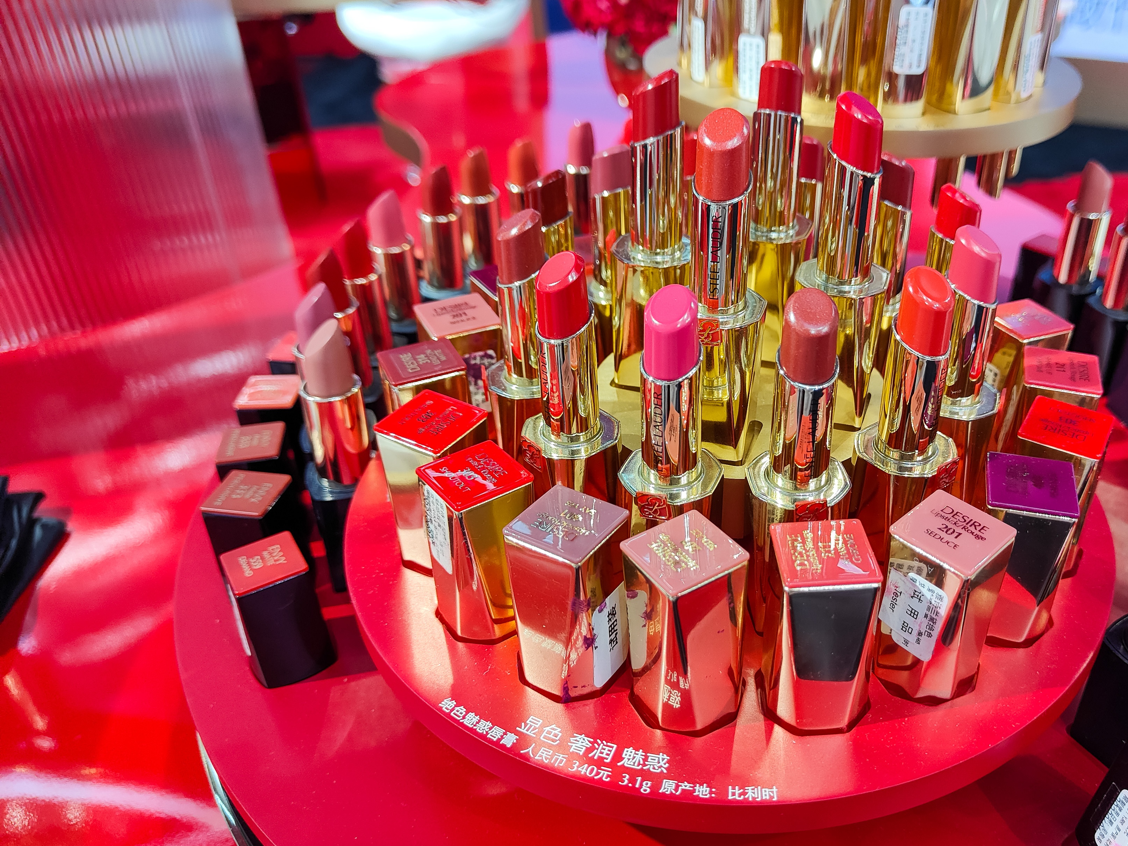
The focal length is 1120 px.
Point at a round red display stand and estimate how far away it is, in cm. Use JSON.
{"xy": [726, 754], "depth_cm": 23.2}
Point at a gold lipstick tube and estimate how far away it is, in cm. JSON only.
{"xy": [726, 324], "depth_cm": 25.5}
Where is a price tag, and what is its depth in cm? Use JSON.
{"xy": [609, 638], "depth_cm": 23.8}
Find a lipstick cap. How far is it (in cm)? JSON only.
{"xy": [685, 622], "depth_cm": 21.9}
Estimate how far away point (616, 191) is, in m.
0.29
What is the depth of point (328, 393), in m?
0.29
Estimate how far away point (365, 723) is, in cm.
27.4
